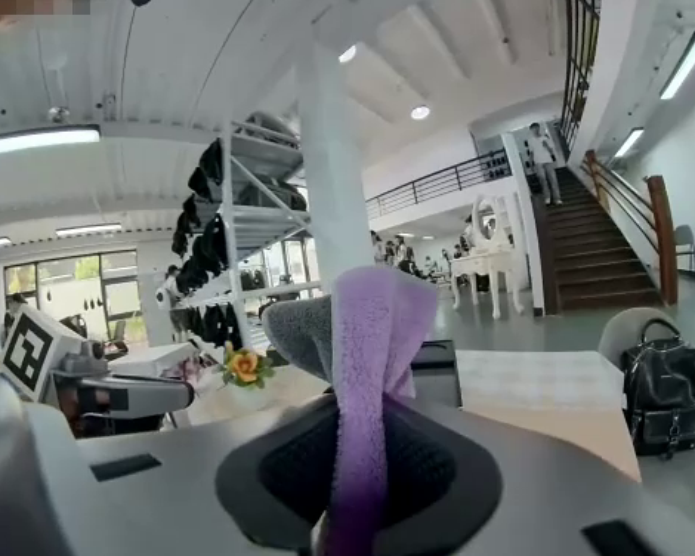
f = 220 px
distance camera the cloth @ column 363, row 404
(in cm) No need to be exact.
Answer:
I'd estimate 8 cm.
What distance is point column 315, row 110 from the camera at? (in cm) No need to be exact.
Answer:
It's about 112 cm away.
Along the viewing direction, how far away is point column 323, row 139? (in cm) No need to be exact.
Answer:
Point column 323, row 139 sits about 111 cm away.
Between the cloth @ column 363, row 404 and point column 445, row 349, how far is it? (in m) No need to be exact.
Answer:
I get 0.38 m.
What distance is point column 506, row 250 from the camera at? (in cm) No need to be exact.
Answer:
Close to 222 cm.
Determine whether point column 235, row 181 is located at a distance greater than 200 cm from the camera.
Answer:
no
